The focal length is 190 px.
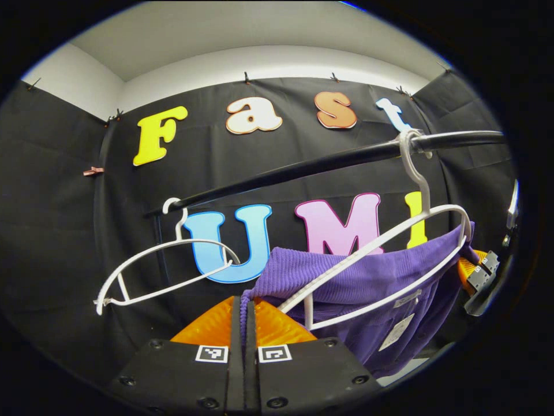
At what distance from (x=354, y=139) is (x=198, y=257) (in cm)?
87.2

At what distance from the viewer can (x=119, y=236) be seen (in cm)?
59.1

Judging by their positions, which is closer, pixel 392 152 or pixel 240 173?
pixel 392 152

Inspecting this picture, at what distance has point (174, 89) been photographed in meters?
0.767

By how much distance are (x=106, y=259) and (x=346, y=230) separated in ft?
3.430

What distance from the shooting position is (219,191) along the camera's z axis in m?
0.251

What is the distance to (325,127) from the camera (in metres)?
0.738

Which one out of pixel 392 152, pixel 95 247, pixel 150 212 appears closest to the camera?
pixel 392 152

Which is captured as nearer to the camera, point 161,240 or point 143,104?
point 161,240

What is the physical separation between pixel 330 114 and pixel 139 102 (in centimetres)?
115.1

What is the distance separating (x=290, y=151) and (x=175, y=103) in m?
0.671

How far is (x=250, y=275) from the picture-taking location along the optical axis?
0.624m

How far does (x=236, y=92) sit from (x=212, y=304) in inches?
43.67

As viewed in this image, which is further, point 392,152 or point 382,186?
point 382,186

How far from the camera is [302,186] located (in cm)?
67.6

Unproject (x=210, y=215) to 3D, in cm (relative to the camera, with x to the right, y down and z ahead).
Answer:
(-24.3, 3.0, 64.2)

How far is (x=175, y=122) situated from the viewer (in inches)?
26.94

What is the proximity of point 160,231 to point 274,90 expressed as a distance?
0.878m

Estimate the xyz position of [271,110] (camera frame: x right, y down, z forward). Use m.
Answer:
(-0.005, -0.505, 0.735)

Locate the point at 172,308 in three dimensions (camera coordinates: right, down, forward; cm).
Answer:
(-43.8, 51.0, 60.3)

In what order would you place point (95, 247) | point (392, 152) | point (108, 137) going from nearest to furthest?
point (392, 152), point (95, 247), point (108, 137)

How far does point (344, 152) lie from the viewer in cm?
17.4

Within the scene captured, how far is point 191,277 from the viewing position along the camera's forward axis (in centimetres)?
61.7
